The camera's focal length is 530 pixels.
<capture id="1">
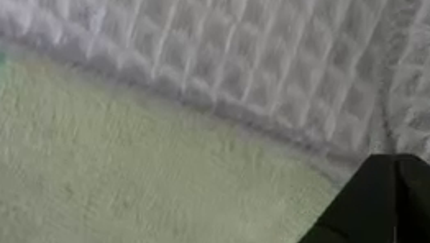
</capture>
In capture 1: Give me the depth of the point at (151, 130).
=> 13.0 cm
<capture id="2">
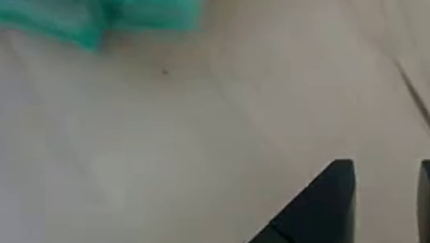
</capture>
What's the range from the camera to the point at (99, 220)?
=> 17.6 cm
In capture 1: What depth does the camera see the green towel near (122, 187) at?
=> 13.8 cm
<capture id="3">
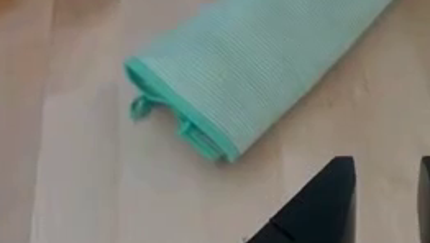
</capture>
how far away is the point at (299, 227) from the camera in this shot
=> 7.3 cm
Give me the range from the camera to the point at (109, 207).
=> 31.8 cm
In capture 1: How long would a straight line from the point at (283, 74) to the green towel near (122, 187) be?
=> 4.9 cm
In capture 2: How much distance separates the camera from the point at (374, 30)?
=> 17.2 cm
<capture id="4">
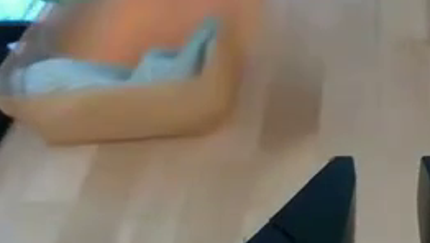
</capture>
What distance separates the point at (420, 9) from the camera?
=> 48.1 cm
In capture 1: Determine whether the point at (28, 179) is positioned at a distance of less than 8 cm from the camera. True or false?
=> false
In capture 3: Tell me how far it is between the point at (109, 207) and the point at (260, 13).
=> 13.7 cm
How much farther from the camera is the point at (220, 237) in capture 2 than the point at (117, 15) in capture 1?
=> 4.8 cm
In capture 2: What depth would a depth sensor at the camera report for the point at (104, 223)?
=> 17.6 cm
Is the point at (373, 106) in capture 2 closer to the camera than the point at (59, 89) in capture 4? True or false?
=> true
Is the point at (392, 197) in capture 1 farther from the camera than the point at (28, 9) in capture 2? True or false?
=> false
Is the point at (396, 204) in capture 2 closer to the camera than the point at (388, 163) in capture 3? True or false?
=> true
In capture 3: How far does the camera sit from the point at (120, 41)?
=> 37.8 cm
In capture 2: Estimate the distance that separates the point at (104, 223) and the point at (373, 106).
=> 9.2 cm
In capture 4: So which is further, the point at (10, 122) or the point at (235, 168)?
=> the point at (10, 122)
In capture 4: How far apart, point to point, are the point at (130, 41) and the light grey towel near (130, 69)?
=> 11.5 cm
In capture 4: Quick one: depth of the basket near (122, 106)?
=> 44.2 cm
